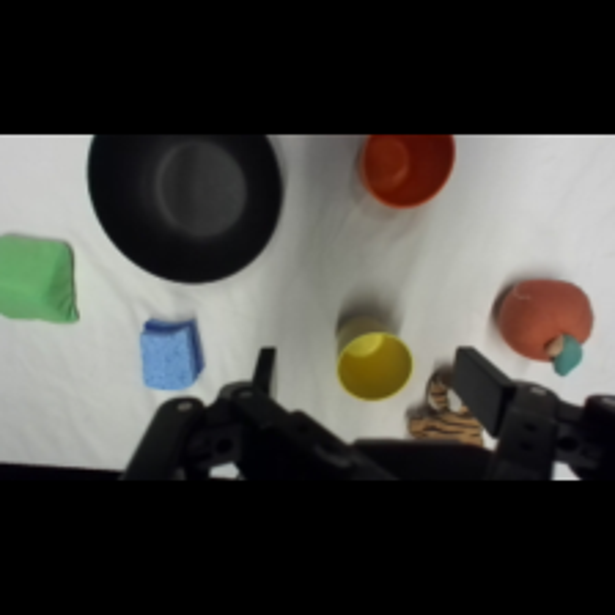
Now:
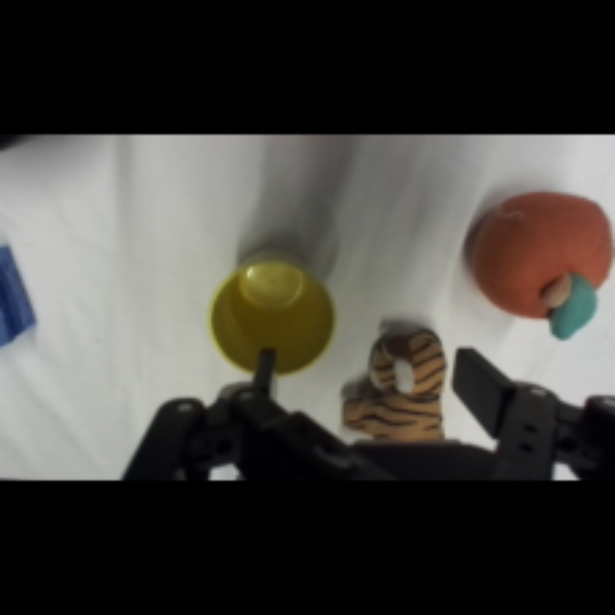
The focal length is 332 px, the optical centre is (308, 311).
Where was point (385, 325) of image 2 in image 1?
[437, 364]
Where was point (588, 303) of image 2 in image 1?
[576, 353]
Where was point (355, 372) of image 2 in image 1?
[416, 397]
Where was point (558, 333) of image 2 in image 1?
[559, 371]
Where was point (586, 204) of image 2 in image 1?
[571, 288]
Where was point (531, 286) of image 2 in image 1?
[538, 342]
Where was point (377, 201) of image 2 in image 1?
[431, 284]
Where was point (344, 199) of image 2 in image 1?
[409, 283]
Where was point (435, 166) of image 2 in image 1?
[469, 260]
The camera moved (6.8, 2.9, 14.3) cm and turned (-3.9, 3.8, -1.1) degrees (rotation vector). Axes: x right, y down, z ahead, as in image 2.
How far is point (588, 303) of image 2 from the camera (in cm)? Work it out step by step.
In image 1: (576, 353)
Lens distortion: small
Corrected for the turn = (576, 353) rotated by (3.9, -3.8, 1.1) degrees = (539, 333)
Disparity in x = 539 - 588 = -49 px
Pixels from centre = 539 - 308 = 231 px
Depth = (focal length * move right - pixels from centre * move ahead) / disparity = (332 * 6.8 - 231 * 14.3) / (-49) = (2257.6 - 3303.3) / (-49) = -1045.7 / (-49) = 21.3 cm
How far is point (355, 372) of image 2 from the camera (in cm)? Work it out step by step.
In image 1: (416, 397)
Lens distortion: small
Corrected for the turn = (416, 397) rotated by (3.9, -3.8, 1.1) degrees = (389, 374)
Disparity in x = 389 - 355 = 34 px
Pixels from centre = 389 - 308 = 81 px
Depth = (focal length * move right - pixels from centre * move ahead) / disparity = (332 * 6.8 - 81 * 14.3) / 34 = (2257.6 - 1158.3) / 34 = 1099.3 / 34 = 32.3 cm
